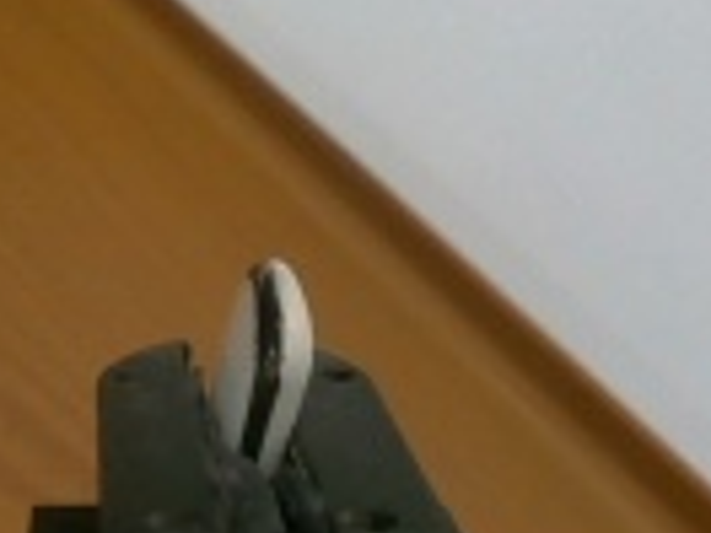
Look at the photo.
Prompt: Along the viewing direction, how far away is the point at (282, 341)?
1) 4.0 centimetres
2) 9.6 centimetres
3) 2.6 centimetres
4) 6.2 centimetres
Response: 2)

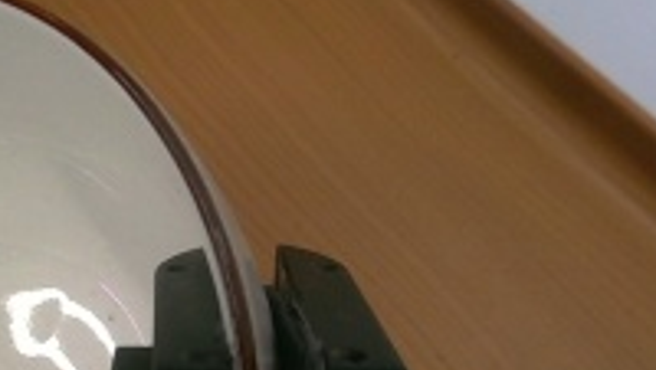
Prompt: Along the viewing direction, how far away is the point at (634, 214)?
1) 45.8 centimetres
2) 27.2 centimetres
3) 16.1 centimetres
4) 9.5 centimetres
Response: 3)

